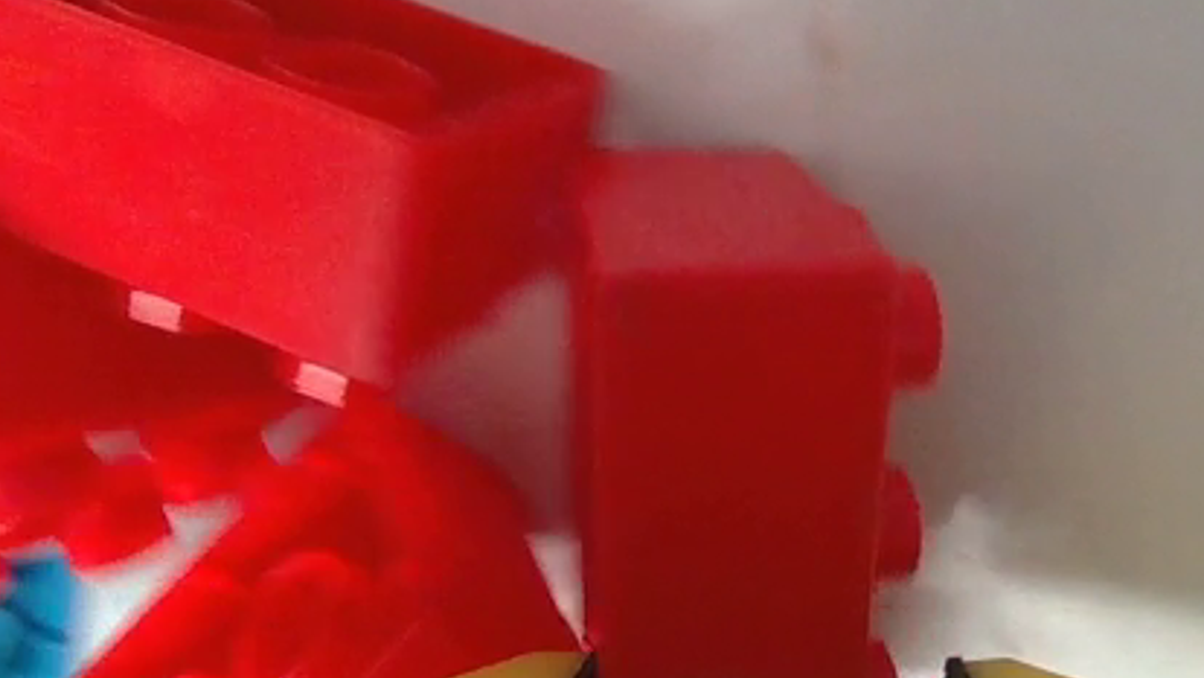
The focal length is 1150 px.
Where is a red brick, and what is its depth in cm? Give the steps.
Position in the image: (725, 478)
Edges: (586, 574), (879, 574)
Size in the image = 879 − 586 = 293 px
Actual size ≈ 2.0 cm
Depth = focal length × actual size ÷ size in the image = 1150 × 2.0 ÷ 293 = 7.8 cm
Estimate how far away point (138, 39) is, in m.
0.078
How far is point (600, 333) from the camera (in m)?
0.070
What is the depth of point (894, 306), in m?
0.073
